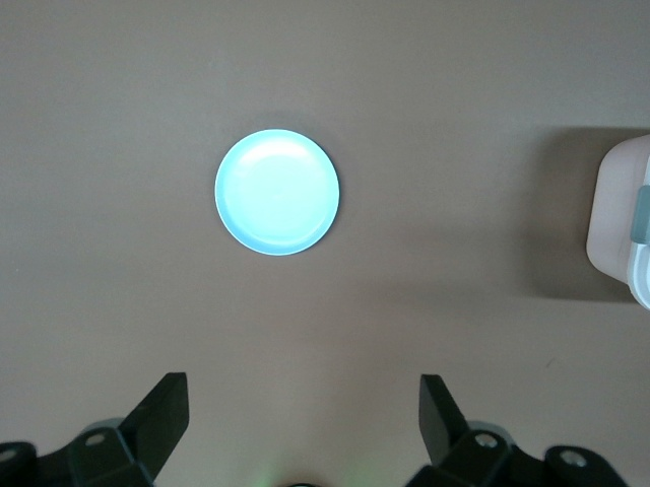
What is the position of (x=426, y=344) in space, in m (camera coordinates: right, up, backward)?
(0.158, -0.156, -0.634)

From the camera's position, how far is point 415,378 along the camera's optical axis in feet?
2.120

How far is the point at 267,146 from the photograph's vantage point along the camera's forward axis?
580 mm

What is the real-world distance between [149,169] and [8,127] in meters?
0.228

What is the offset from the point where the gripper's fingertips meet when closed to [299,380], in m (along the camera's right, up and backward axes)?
(-0.038, -0.161, -0.493)

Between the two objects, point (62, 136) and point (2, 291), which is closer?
point (62, 136)

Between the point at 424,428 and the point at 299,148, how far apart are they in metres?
0.489

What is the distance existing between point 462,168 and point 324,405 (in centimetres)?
44.2

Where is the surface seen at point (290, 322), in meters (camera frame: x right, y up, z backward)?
(-0.060, -0.120, -0.638)

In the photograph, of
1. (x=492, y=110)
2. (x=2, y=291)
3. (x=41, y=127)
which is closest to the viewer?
(x=492, y=110)

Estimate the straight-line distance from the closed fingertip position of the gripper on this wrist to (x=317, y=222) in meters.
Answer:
0.444

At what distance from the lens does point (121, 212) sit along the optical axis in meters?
0.618

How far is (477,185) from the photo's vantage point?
1.913 feet

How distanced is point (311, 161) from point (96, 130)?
333 mm

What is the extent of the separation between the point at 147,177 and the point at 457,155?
471 millimetres

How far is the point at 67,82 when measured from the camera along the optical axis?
585mm

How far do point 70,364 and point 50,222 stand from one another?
9.73 inches

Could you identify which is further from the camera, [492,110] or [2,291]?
[2,291]

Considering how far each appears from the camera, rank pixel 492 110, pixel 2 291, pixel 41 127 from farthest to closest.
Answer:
pixel 2 291, pixel 41 127, pixel 492 110

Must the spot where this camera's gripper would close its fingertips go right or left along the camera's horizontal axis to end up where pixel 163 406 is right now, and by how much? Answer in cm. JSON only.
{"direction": "left", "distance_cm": 4.4}

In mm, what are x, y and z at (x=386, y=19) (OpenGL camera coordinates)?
(81, 319, -547)

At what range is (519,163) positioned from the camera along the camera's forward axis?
574 millimetres

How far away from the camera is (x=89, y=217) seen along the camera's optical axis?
0.623m

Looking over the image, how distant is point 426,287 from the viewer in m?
0.616

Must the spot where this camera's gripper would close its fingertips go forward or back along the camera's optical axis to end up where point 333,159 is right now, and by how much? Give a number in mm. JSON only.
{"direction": "forward", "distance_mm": 423}

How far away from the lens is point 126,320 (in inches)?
25.70

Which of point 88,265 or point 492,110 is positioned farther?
point 88,265
